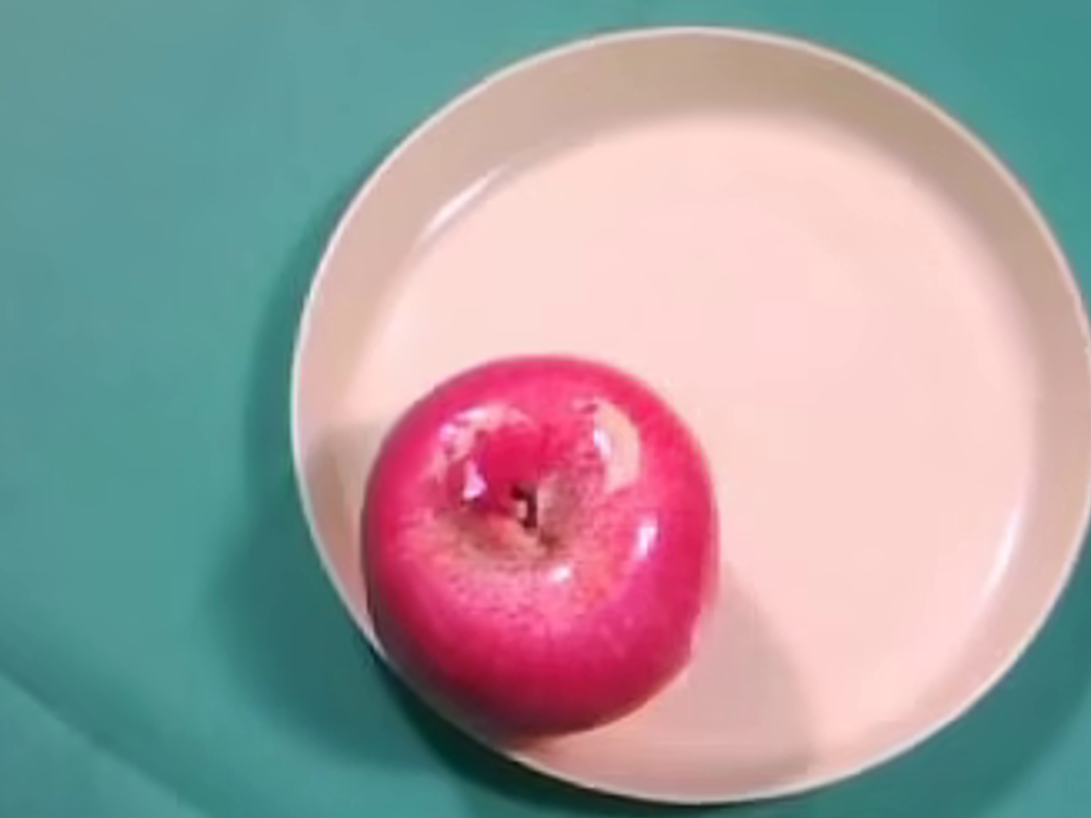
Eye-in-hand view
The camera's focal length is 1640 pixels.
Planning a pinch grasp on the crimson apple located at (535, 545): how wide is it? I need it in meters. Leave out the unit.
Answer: 0.069
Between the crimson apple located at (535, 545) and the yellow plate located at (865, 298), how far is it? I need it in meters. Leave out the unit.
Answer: 0.130
